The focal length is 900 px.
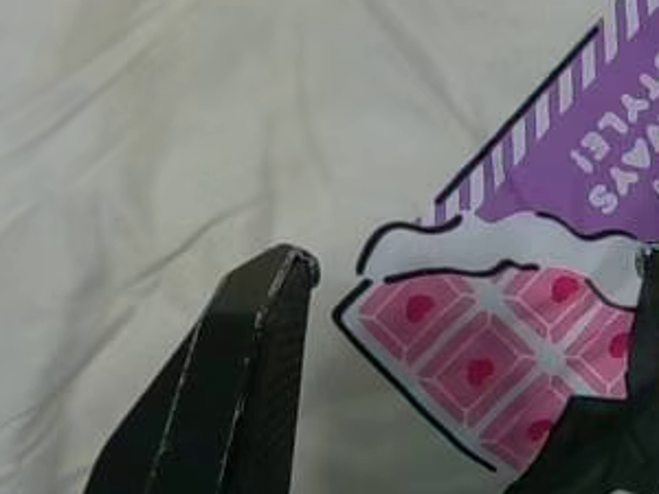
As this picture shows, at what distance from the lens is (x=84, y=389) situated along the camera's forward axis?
1.011 ft

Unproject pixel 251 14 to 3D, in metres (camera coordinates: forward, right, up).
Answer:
(0.300, -0.026, 0.078)

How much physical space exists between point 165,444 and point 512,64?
24.1 centimetres

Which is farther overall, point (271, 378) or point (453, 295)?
point (453, 295)

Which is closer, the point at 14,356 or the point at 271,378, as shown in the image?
the point at 271,378

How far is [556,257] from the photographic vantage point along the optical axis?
287 mm

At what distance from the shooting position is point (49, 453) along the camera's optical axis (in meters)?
0.306

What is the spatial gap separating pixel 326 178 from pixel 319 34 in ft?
0.164

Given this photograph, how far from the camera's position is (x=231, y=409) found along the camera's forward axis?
8.1 centimetres

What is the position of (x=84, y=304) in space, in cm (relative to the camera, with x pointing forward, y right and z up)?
(29.3, -7.6, -1.7)

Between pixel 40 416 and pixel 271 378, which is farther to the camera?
pixel 40 416

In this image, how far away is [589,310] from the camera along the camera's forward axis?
0.941ft

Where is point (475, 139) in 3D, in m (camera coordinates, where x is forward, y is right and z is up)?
(0.290, 0.048, 0.035)

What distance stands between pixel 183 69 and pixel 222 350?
0.733 ft

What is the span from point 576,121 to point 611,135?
1.3 centimetres

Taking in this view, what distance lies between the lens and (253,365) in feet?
0.282

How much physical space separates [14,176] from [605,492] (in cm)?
23.0

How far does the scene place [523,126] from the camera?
11.45 inches

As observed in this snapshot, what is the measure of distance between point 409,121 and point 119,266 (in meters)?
0.103

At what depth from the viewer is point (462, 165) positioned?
0.289 metres

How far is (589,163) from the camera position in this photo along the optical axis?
0.289 m
